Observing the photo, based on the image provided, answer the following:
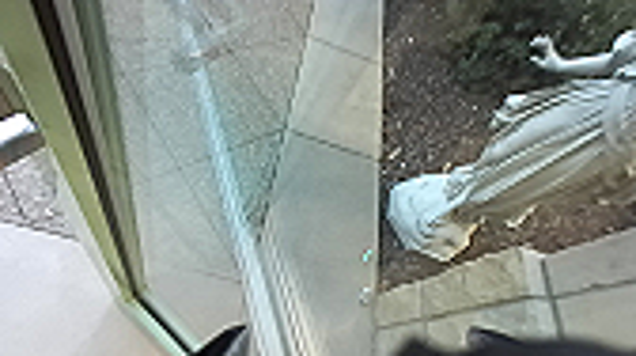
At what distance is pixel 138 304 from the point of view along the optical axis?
1.123 metres

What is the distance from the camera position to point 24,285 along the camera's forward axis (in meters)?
1.205

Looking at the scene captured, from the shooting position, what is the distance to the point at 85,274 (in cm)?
129.1

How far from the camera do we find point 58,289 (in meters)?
1.233

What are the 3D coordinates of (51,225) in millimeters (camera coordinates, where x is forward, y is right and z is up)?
(1347, -1046, -187)

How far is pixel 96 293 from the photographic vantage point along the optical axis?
50.05 inches

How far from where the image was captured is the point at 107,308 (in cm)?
126.1

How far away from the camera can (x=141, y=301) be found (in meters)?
1.102

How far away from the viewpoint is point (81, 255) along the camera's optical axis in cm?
132.0

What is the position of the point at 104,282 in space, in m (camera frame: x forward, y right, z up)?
(1.249, -0.776, -0.381)

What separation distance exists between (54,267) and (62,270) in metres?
0.032
